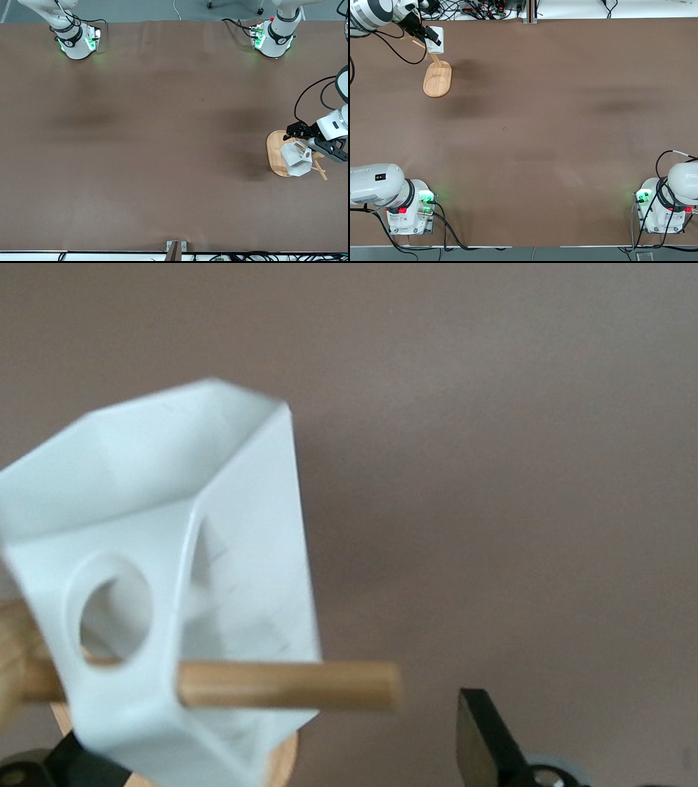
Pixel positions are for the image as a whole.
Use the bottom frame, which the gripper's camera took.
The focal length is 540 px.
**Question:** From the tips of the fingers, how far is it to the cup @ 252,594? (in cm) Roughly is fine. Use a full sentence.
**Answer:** Measured at the fingertips, my distance to the cup @ 252,594 is 5 cm.

